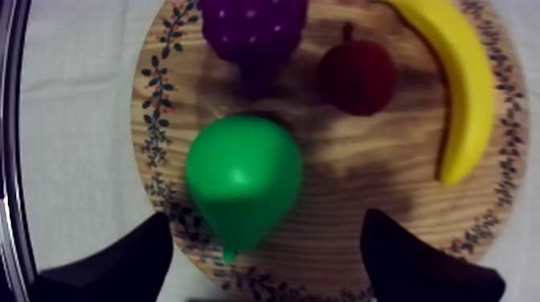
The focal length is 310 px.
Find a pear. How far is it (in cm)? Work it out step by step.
Pixel: (243, 178)
Endpoints: (216, 120), (274, 226)
Apparent size = sqrt((274 - 216)^2 + (226 - 120)^2) = 121 px
Actual size: about 6.2 cm
Distance = focal length * actual size / apparent size = 310 * 6.2 / 121 = 15.9 cm
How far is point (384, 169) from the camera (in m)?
0.202
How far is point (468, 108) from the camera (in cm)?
17.1
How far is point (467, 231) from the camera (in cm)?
19.5
